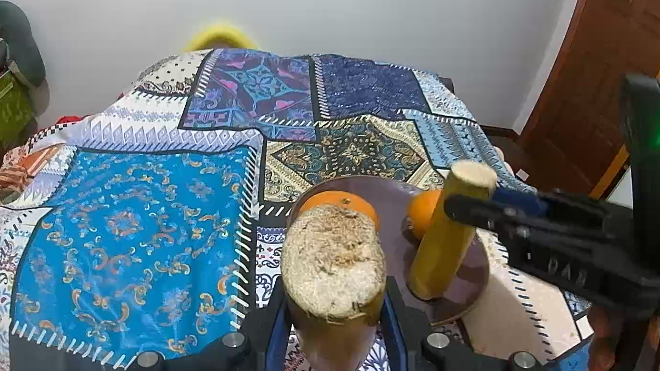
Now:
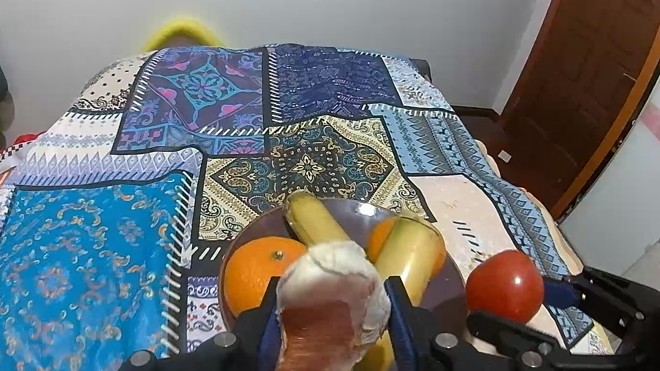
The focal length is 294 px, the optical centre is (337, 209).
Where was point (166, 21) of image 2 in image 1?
[207, 26]
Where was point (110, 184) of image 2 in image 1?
[178, 152]
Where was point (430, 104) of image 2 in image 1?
[455, 113]
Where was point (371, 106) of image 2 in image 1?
[405, 111]
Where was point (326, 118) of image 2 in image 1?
[368, 117]
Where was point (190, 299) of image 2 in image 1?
[259, 243]
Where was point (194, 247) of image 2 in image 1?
[261, 205]
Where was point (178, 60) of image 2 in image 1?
[235, 59]
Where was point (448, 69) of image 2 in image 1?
[470, 89]
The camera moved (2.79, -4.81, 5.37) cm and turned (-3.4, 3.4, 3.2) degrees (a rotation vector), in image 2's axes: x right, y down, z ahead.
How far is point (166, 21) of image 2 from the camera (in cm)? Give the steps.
Match in image 1: (207, 26)
Lens distortion: too large to triangulate
Estimated depth ≈ 81.3 cm
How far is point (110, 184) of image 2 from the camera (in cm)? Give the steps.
Match in image 1: (178, 152)
Lens distortion: too large to triangulate
Estimated depth ≈ 24.0 cm
